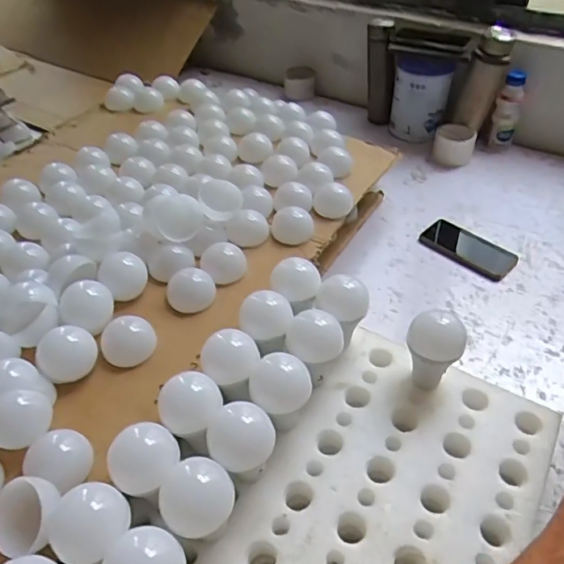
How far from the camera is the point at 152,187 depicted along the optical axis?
86.6cm

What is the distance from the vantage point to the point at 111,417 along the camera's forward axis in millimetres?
566

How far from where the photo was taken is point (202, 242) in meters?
0.760

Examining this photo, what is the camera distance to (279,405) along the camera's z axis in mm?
519

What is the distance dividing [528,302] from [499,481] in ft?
1.285

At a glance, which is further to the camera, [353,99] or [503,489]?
[353,99]

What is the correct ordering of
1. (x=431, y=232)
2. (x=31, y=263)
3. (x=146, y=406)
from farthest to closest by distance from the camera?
(x=431, y=232) → (x=31, y=263) → (x=146, y=406)

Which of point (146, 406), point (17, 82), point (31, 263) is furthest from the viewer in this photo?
point (17, 82)

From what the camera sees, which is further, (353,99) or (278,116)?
(353,99)

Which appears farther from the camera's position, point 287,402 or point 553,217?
point 553,217

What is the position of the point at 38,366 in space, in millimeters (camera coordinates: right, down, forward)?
(-284, 98, 583)

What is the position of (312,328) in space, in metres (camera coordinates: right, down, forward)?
(0.035, 0.053, 0.570)

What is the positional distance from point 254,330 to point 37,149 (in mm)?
716

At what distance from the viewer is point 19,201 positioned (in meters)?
0.829

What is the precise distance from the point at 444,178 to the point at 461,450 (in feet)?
2.303

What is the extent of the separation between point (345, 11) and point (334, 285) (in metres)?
0.987

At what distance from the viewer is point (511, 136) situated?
116.1 centimetres

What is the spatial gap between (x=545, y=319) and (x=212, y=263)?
540 mm

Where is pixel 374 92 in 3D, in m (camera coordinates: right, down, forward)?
(0.228, -0.468, 1.235)

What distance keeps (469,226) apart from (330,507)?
2.155 feet

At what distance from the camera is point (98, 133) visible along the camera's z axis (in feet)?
3.436

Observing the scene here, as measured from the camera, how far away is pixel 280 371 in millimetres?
531

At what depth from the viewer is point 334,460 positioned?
55.4 cm
